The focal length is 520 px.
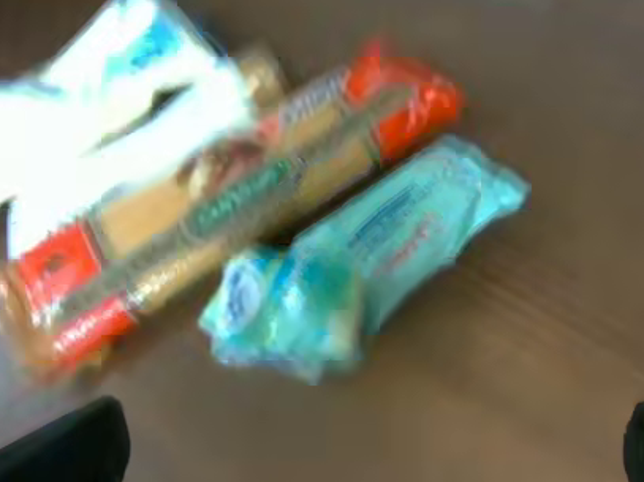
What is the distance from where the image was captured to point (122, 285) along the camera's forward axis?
319 millimetres

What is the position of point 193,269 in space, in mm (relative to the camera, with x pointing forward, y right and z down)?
(325, -77, 17)

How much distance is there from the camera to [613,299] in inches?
11.23

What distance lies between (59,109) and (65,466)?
14.57 inches

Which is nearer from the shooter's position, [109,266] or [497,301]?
[497,301]

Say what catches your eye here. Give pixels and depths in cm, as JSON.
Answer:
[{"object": "teal packet", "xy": [364, 256], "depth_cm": 29.3}]

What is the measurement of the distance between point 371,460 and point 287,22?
1.204ft

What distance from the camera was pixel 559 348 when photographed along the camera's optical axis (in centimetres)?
27.8

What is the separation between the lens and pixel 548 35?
1.299 ft

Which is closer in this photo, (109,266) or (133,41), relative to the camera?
(109,266)

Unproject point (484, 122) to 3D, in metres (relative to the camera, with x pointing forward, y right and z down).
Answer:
(0.365, 0.120, -0.087)

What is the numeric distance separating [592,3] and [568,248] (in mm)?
237

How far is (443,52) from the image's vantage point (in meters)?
0.407

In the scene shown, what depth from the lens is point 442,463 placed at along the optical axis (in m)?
0.263

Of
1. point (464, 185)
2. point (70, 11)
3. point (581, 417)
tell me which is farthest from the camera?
point (70, 11)

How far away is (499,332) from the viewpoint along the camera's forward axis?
29.0cm

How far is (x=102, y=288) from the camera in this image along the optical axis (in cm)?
32.0

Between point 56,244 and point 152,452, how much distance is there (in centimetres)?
14.4
